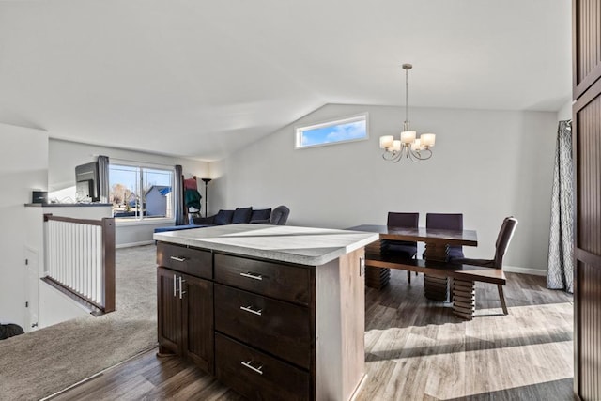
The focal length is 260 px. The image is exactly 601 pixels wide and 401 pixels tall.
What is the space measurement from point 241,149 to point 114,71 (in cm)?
405

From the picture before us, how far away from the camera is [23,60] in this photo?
2953 mm

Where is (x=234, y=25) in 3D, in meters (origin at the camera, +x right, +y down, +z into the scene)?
(-0.72, -1.91, 2.88)

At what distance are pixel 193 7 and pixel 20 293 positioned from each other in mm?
4697

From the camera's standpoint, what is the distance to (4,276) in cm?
380

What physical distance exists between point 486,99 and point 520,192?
1.50 metres

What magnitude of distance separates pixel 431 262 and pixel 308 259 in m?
2.36

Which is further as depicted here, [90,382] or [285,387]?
[90,382]

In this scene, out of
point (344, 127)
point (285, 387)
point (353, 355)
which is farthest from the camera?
point (344, 127)

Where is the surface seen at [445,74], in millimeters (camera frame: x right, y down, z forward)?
(1755, -1522, 3193)

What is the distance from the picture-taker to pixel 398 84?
3803 mm

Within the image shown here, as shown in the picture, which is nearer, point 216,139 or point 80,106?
point 80,106

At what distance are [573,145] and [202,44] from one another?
3.58 meters

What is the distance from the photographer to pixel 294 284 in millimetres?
1180

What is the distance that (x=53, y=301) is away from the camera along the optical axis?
3.50 meters

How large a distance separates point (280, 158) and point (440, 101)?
144 inches

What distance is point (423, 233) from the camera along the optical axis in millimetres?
3084

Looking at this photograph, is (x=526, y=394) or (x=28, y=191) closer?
(x=526, y=394)

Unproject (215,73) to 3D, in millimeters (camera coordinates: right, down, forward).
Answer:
(-1233, -1840, 3830)

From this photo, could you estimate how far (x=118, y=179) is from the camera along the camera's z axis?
20.4 ft

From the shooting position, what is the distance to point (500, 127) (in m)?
4.03

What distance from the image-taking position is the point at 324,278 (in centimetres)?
119

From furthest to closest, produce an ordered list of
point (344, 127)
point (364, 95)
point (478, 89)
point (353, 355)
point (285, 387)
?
point (344, 127) → point (364, 95) → point (478, 89) → point (353, 355) → point (285, 387)
